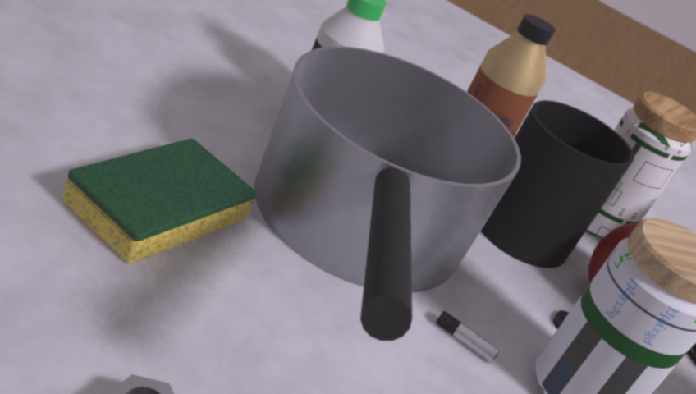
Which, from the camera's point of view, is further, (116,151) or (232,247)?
(116,151)

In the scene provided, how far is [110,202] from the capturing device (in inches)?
19.13

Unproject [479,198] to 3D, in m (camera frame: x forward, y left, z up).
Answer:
(0.527, -0.084, -0.001)

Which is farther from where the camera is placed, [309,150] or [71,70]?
[71,70]

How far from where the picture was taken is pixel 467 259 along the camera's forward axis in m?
0.626

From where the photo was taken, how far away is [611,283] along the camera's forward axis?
48.4 centimetres

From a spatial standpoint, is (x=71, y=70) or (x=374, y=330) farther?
(x=71, y=70)

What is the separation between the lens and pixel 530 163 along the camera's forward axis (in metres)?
0.623

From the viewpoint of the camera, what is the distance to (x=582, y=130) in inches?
26.67

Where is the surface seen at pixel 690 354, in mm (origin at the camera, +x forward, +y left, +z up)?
(630, -262, -120)

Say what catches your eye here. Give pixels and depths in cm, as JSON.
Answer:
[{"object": "mug", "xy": [556, 184], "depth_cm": 61.5}, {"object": "battery", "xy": [468, 336], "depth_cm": 53.6}]

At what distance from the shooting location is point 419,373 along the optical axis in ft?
1.651

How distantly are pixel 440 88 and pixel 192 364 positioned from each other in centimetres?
30.8

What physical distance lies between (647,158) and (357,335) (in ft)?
1.050

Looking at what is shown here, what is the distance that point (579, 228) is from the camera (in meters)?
0.642

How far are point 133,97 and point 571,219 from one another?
1.146ft

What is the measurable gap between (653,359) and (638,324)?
2.6 cm

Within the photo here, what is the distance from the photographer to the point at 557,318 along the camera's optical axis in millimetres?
602
